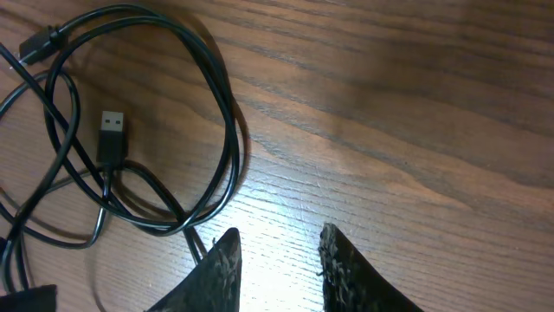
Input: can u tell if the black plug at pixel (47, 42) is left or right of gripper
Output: left
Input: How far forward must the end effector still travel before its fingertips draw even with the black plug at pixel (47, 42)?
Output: 123 mm
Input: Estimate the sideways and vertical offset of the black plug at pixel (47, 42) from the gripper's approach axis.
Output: left: 149 mm, up: 63 mm
